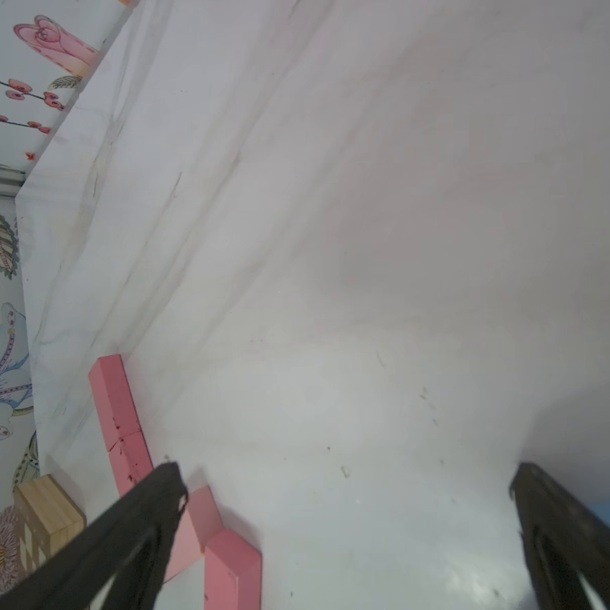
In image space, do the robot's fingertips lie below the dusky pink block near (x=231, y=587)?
no
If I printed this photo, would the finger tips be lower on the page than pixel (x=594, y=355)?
yes
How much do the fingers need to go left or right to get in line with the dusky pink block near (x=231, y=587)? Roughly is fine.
2 inches left
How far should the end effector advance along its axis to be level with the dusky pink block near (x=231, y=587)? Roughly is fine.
1 inch
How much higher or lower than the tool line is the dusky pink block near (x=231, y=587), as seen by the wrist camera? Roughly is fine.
4 inches down
